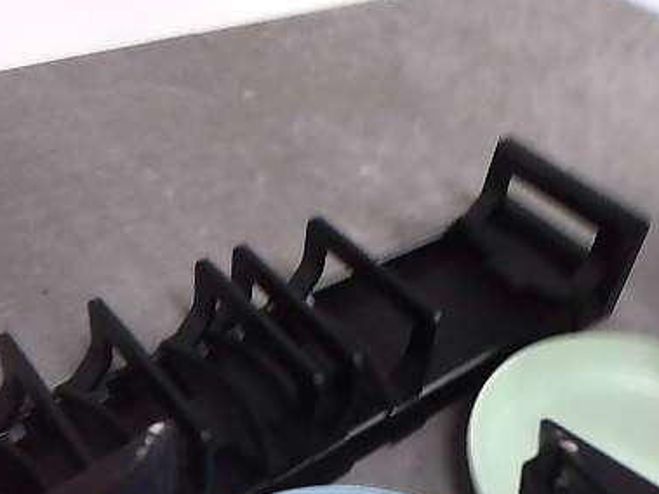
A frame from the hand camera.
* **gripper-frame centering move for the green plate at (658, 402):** Right by 17.9 cm, down by 15.5 cm.
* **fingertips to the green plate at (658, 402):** 38.4 cm.
